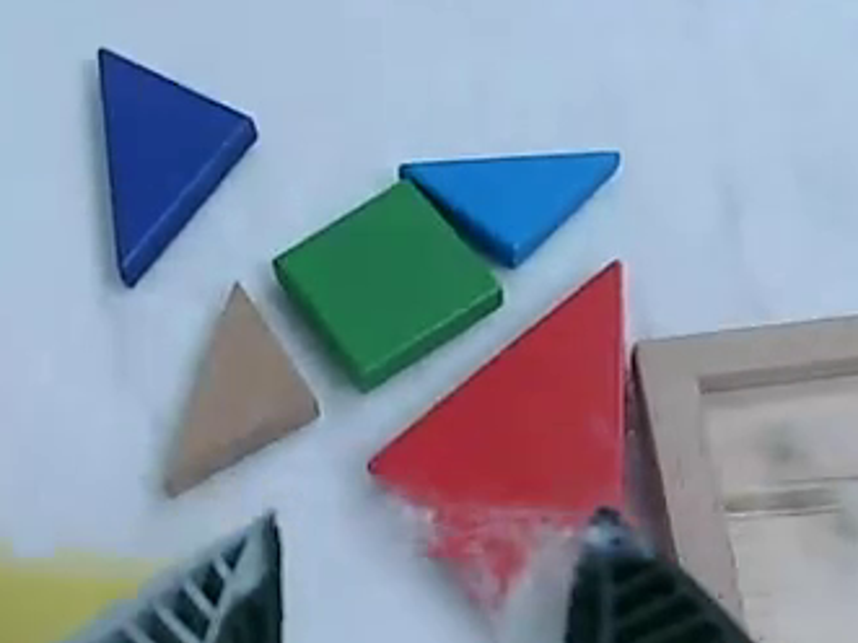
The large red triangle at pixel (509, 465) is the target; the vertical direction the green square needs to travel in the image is down.
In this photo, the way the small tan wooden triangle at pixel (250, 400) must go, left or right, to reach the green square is right.
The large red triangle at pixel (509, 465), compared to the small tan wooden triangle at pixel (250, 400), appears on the right side in the image.
